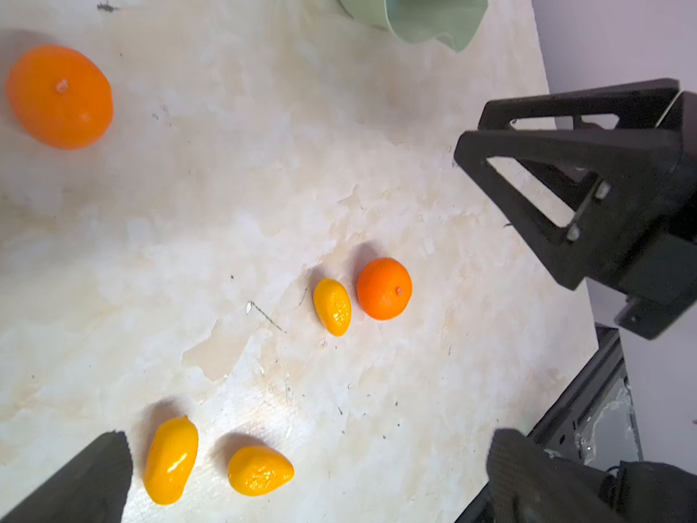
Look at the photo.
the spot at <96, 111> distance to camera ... 162 millimeters
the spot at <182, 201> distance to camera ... 213 millimeters
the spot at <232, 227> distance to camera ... 234 millimeters
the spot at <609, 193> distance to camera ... 156 millimeters
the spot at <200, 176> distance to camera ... 221 millimeters
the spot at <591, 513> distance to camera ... 71 millimeters
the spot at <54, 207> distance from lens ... 171 millimeters
